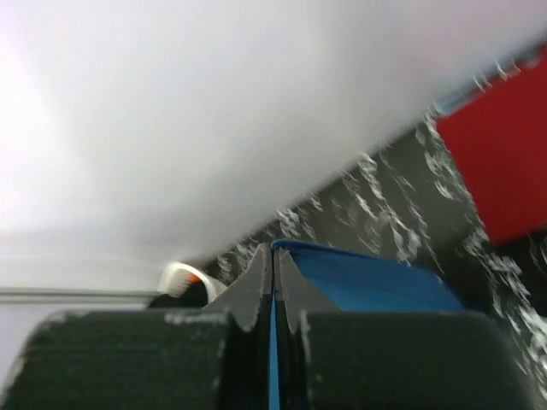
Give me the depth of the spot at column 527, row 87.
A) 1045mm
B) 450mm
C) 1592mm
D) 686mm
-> B
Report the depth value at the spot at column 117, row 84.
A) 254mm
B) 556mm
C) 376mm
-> C
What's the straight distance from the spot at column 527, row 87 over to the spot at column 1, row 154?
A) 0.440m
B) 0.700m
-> B
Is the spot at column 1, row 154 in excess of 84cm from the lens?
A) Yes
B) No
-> B
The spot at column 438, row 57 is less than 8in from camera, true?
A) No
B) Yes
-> A
